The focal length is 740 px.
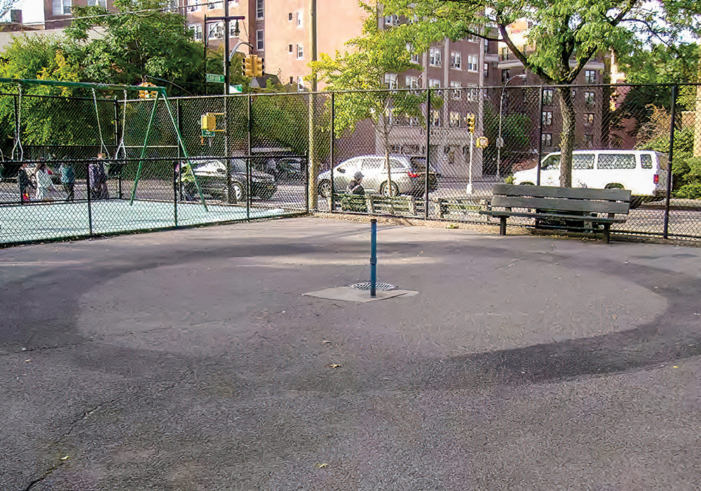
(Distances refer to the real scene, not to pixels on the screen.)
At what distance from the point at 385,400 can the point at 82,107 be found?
106 feet

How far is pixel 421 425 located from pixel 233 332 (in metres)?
2.85

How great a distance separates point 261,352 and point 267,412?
1.47m

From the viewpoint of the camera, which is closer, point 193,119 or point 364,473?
point 364,473

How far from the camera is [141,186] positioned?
23781 millimetres

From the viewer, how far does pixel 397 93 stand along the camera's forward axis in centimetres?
3016

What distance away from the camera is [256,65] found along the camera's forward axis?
25500mm

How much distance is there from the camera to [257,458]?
4.16 meters

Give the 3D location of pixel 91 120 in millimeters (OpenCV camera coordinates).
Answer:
(-12536, -6022, 35812)

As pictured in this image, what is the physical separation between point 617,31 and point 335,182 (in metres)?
12.1

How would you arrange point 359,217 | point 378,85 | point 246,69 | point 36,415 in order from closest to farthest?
point 36,415, point 359,217, point 246,69, point 378,85

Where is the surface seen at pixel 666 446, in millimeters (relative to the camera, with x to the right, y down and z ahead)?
(1850, 1177, 4336)

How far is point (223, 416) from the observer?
4809 mm

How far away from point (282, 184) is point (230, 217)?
112 inches

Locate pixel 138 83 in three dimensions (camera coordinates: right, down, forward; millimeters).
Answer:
(-12618, -9656, 44031)

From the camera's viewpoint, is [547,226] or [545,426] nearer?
[545,426]

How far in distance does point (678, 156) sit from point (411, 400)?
27730 mm

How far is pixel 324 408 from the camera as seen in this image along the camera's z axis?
4984mm

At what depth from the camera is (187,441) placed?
440 centimetres

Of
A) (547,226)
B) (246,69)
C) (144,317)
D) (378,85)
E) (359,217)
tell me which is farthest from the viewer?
(378,85)

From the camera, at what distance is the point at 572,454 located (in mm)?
4223

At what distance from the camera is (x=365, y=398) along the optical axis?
5203 millimetres

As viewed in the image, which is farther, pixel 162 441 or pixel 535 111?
pixel 535 111
